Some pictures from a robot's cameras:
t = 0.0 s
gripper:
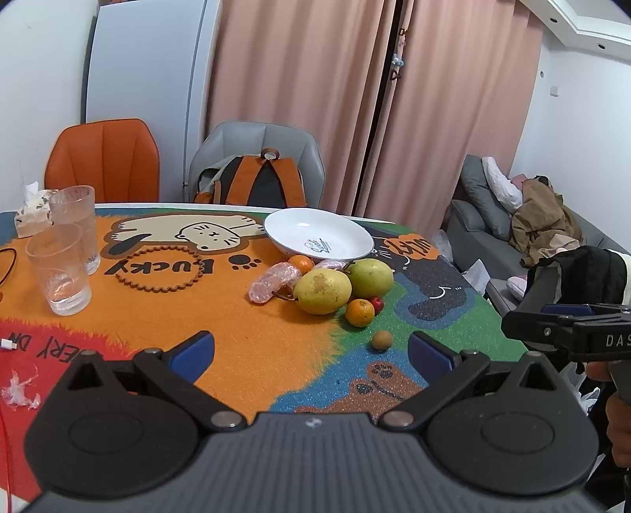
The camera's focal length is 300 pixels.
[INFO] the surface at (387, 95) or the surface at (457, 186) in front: The surface at (387, 95).
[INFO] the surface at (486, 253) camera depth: 1.7 m.
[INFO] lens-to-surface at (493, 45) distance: 1.4 m.
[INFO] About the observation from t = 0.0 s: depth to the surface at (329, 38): 1.3 m.
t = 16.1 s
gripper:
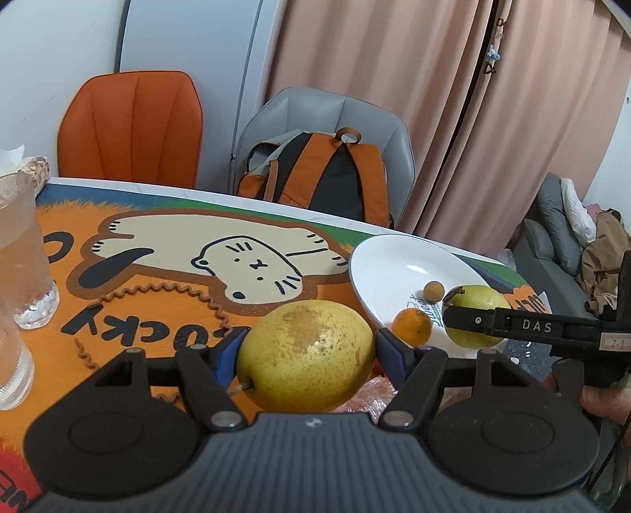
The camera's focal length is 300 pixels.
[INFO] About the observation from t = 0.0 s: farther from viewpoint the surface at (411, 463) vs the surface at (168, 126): The surface at (168, 126).
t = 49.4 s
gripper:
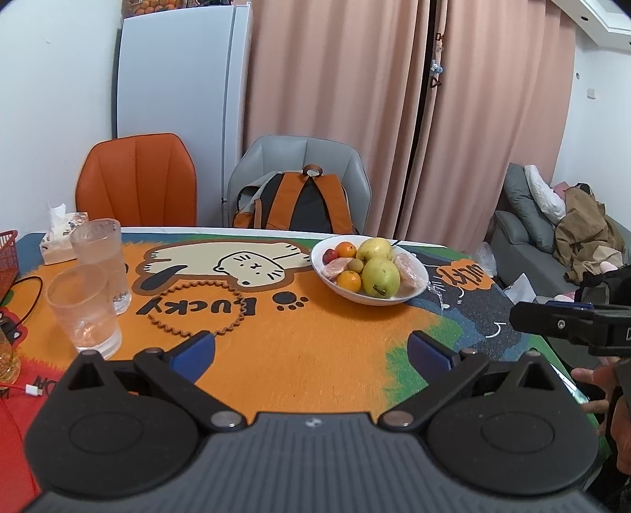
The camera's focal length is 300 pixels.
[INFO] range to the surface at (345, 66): 1.3 m.
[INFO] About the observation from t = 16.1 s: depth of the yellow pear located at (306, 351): 0.1 m.
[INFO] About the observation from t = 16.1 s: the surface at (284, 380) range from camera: 0.1 m.
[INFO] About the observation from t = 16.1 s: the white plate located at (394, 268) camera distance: 0.4 m.
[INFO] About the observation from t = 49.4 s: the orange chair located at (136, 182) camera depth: 0.9 m.
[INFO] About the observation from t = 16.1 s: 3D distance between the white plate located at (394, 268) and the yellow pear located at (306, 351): 0.3 m.
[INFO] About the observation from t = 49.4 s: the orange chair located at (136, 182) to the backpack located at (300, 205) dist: 0.6 m.
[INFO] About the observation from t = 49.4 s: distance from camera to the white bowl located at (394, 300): 0.4 m.
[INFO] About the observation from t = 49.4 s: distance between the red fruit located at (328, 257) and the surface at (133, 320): 0.3 m.
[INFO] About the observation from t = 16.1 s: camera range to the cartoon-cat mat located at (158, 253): 0.3 m.
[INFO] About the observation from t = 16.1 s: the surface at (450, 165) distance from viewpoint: 1.4 m.
